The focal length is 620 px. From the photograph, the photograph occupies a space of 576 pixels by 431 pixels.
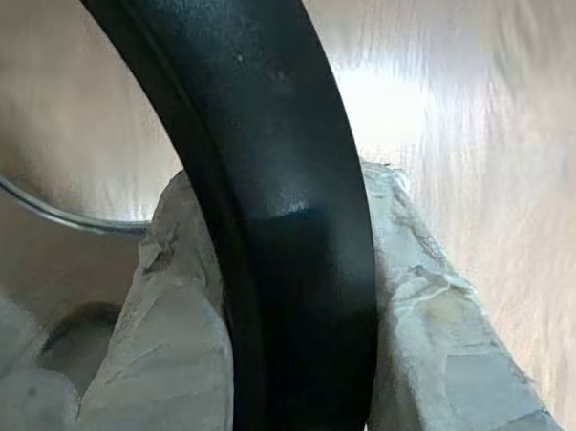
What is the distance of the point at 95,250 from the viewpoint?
31.92 inches

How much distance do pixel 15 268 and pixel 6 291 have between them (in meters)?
0.034

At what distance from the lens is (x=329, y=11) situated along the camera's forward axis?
778mm

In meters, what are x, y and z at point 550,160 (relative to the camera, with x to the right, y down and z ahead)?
(0.386, -0.081, 0.951)

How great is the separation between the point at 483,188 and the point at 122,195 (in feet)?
1.718

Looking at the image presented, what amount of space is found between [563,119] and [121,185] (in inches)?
25.29

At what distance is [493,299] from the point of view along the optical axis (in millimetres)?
990

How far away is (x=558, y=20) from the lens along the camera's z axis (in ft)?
2.888

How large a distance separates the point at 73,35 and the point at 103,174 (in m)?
0.174

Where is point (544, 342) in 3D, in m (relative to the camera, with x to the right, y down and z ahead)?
(0.412, 0.208, 1.038)

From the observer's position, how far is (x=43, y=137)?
0.740 metres

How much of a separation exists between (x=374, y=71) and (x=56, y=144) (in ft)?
1.377

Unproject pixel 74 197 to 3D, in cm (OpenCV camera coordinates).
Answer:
(-27.7, -2.2, 77.8)

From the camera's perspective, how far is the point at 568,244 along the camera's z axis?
998 millimetres

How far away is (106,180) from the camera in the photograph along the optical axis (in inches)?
30.75

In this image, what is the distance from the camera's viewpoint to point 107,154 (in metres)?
0.770

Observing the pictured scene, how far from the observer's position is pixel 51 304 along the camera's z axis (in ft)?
2.668
